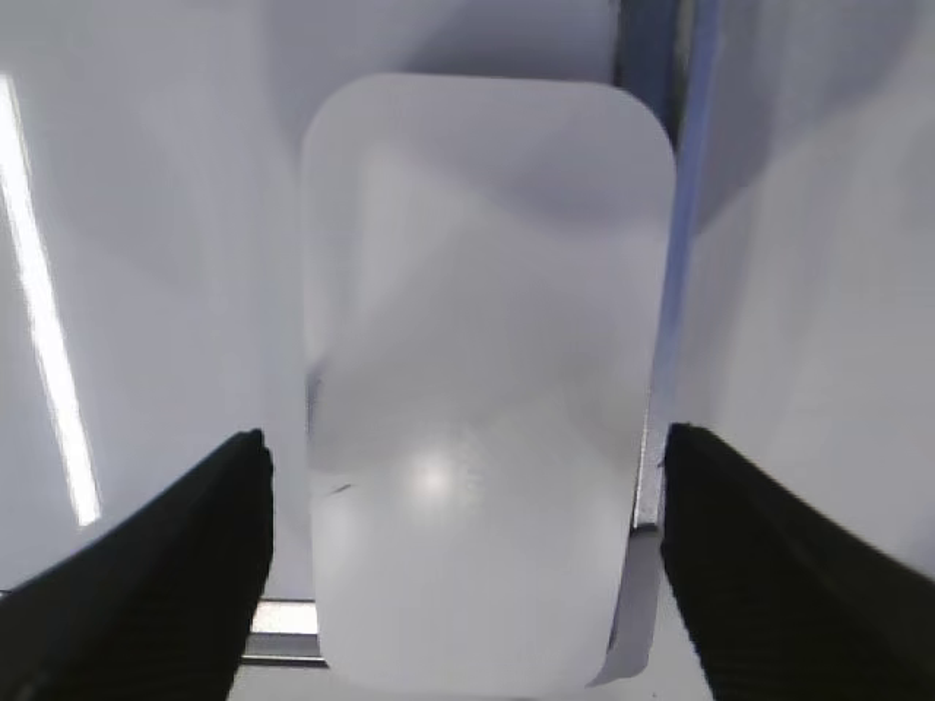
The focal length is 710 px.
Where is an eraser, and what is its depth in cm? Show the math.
Pixel: (481, 380)
Opposite edges: (309, 377), (648, 394)
Size in the image = √((648 - 309)² + (394 - 377)²) = 339 px
Real size ≈ 6.1 cm
Depth = focal length · real size / size in the image = 710 · 6.1 / 339 = 12.8 cm
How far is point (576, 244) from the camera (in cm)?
12.0
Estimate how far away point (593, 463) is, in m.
0.132
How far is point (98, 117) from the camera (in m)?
0.149
